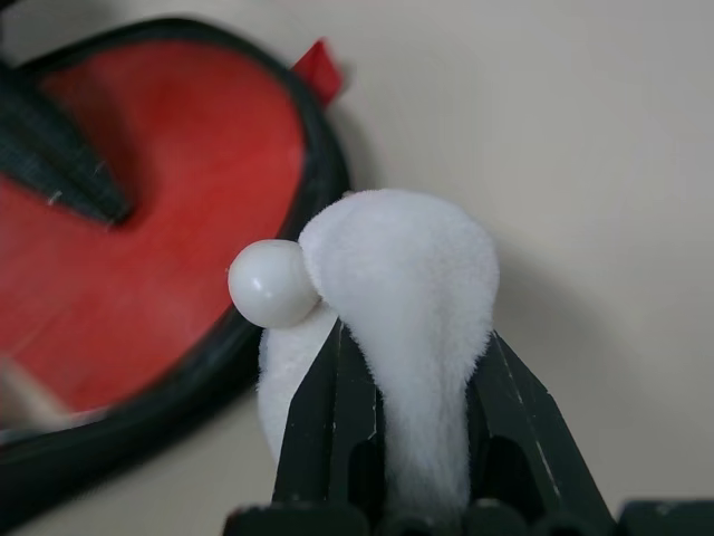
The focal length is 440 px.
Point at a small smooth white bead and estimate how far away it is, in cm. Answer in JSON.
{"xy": [272, 285], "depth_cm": 9.1}
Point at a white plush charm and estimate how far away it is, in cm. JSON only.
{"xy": [391, 300], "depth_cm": 6.8}
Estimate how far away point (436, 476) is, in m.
0.06
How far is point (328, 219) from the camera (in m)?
0.09
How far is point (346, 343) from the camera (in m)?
0.07
